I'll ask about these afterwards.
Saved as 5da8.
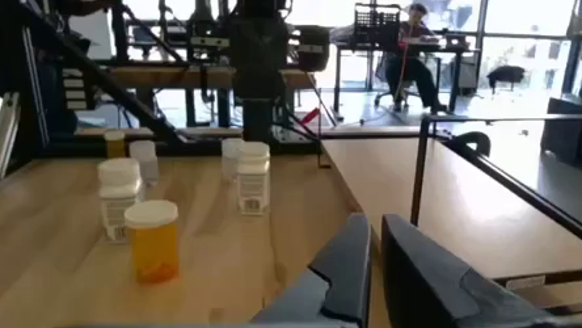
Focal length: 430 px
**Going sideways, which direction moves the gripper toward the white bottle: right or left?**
left

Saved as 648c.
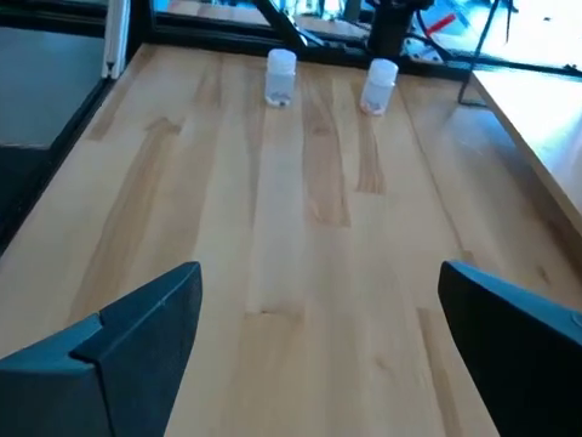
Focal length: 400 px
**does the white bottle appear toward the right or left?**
right

